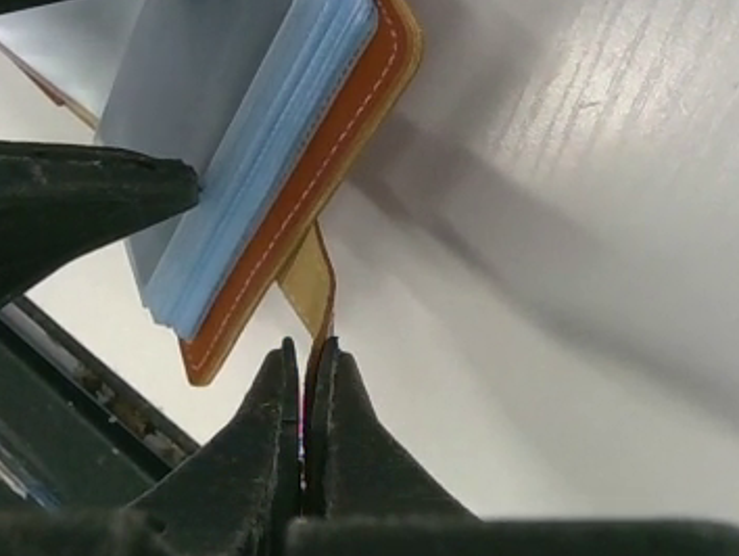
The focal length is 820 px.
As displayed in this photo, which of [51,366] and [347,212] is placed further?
[51,366]

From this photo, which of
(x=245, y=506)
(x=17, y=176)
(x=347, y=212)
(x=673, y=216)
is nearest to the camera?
(x=245, y=506)

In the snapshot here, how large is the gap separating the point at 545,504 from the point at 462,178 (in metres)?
0.079

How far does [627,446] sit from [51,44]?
17.5 cm

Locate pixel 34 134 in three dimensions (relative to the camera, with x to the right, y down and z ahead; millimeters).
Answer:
(-104, -45, 251)

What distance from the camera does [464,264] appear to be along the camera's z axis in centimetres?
18.0

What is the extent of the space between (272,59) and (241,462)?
0.249 feet

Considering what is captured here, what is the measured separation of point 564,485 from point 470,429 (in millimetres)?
25

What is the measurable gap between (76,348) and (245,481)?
222 millimetres

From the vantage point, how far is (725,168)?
0.143 metres

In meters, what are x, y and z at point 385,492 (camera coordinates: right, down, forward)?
(0.002, 0.022, 0.085)

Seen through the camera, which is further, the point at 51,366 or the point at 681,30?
the point at 51,366

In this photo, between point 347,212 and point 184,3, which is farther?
point 347,212

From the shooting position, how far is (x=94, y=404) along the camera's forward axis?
304 millimetres

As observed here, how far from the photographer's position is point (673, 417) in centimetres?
16.5

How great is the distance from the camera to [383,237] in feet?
0.622

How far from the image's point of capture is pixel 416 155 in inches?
6.95

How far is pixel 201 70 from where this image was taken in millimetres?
165

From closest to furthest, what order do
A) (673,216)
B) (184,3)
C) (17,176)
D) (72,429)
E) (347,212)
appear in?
(17,176) < (673,216) < (184,3) < (347,212) < (72,429)

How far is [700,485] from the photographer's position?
0.550 feet

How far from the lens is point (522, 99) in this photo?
0.159 metres

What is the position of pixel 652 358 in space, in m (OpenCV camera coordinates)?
(0.056, 0.016, 0.163)

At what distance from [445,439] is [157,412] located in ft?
0.377
